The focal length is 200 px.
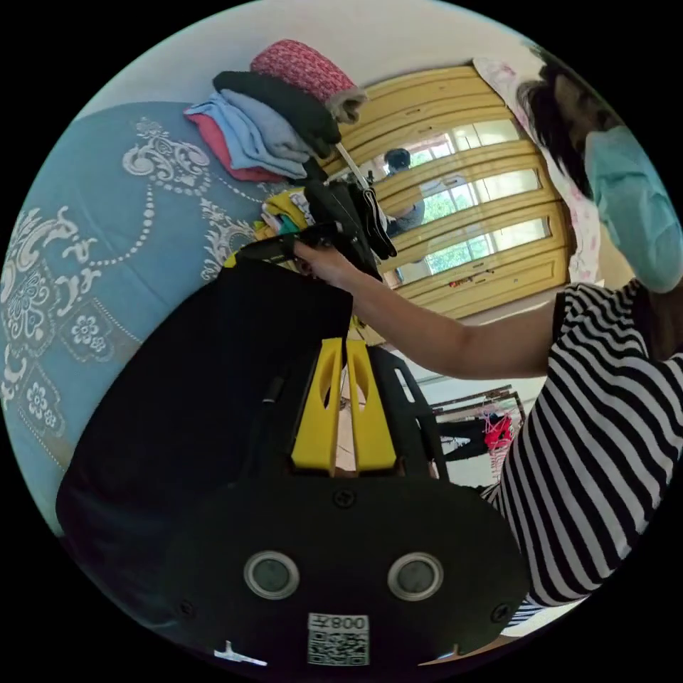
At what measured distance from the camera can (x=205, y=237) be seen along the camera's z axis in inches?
12.09

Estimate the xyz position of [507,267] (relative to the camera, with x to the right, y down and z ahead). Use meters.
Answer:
(1.334, -0.663, 1.225)

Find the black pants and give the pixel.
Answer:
[198,398]

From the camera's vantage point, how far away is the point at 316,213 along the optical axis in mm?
387

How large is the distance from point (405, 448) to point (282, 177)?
2.940 feet

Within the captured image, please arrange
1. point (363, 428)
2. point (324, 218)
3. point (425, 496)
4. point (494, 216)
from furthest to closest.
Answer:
point (494, 216) → point (324, 218) → point (363, 428) → point (425, 496)

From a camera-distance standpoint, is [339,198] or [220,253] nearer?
[220,253]

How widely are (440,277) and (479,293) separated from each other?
40.4 cm

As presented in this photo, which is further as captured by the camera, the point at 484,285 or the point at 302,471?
the point at 484,285

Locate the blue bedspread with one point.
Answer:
[92, 235]

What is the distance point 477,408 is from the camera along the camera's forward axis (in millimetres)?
1284

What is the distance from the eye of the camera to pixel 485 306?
1496 millimetres

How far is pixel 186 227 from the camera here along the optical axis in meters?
0.271

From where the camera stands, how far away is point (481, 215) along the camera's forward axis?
104.1 cm

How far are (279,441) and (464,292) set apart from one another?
5.881 feet

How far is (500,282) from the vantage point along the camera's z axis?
1324 mm

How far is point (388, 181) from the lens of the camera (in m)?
1.012

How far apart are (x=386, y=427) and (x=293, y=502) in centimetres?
4.4

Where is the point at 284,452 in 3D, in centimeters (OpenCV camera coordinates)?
(-2.2, 3.7, 6.3)
